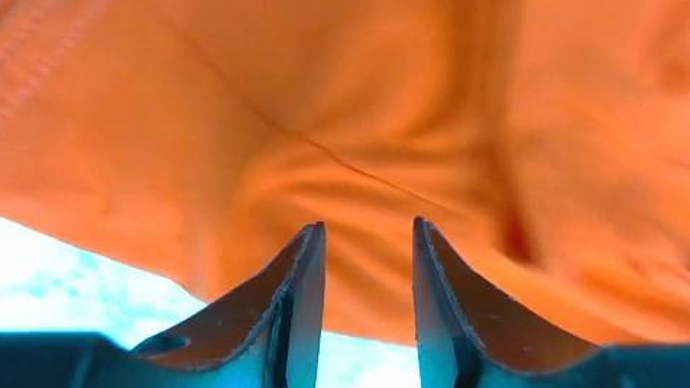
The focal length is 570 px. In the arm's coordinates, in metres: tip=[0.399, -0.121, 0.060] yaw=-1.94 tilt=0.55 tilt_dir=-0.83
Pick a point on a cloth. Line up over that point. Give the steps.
Cloth: at (482, 25)
Going straight down, the gripper lands at: (338, 184)
Error right in the picture ≈ 0.046 m
Error up in the picture ≈ 0.048 m
Picture right, in the arm's axes = (cos(yaw), sin(yaw)) = (cos(-1.94), sin(-1.94)) = (-0.361, -0.933)
Picture up, in the arm's axes = (-sin(yaw), cos(yaw)) = (0.933, -0.361)
Move = error right * picture right + error up * picture up = 0.046 * (-0.361, -0.933) + 0.048 * (0.933, -0.361) = (0.028, -0.060) m
Goal = tip + move = (0.399, -0.121) + (0.028, -0.060) = (0.427, -0.181) m
Distance to move = sqrt(0.028^2 + (-0.060)^2) = 0.066 m
Already lined up (within 0.02 m)? 0.066 >= 0.02, so no
